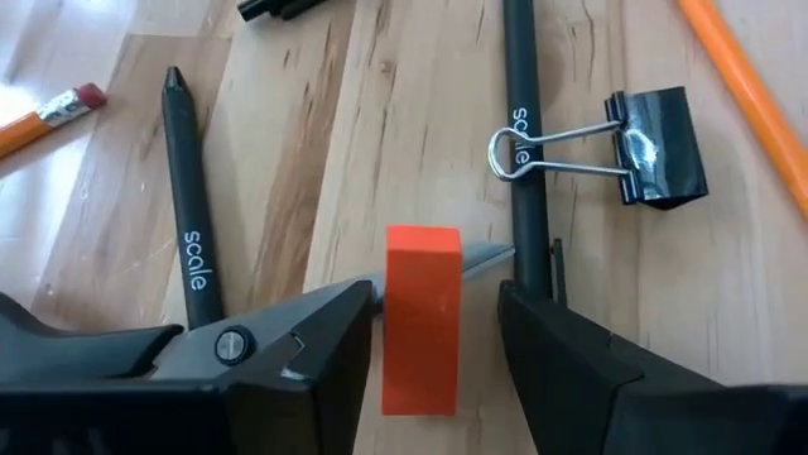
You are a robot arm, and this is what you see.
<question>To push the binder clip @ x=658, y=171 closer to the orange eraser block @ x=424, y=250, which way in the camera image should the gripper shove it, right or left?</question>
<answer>left</answer>
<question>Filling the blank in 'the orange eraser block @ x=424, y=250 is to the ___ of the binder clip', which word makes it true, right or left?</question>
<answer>left</answer>
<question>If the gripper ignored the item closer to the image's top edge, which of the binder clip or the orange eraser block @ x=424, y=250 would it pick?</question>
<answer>the orange eraser block</answer>
